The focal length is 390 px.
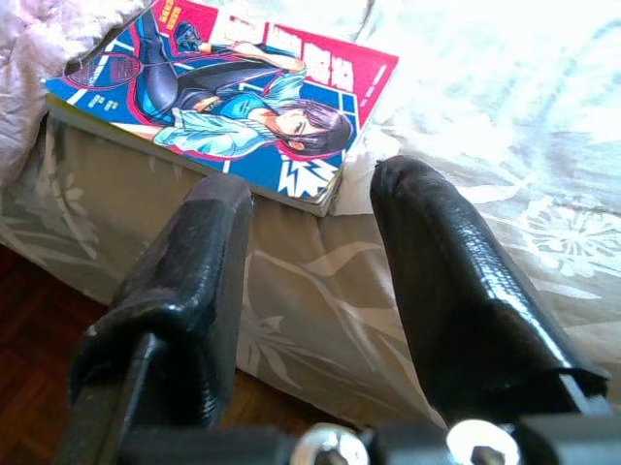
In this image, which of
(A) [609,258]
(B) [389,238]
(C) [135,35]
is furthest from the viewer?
(C) [135,35]

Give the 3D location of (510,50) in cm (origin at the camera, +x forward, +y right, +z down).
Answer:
(31.6, 16.7, -14.6)

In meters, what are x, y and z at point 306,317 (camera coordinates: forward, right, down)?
(0.253, -0.002, 0.059)

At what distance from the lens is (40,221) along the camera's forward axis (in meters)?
0.341

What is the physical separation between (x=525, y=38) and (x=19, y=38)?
0.399 m

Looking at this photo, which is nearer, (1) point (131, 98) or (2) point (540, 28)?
(1) point (131, 98)

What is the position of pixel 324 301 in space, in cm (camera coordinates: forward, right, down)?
(24.4, 1.0, 4.7)

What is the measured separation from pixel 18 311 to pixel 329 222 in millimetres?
786

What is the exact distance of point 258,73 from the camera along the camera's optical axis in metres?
0.290

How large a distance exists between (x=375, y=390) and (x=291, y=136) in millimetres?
191

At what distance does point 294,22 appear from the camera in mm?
336

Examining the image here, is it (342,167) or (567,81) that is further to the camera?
(567,81)

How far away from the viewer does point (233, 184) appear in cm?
8.3

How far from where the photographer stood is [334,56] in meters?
0.299

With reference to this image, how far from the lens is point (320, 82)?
283 millimetres

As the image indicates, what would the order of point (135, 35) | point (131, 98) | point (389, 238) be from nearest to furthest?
point (389, 238)
point (131, 98)
point (135, 35)

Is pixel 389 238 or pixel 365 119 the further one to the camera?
pixel 365 119

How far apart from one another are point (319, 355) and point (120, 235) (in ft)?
0.568

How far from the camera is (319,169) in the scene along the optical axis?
240 mm

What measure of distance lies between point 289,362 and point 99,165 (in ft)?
0.709

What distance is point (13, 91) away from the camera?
0.907ft

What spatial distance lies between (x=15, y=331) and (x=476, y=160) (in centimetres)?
85.4

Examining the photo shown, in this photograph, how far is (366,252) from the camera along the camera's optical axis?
23.5 centimetres
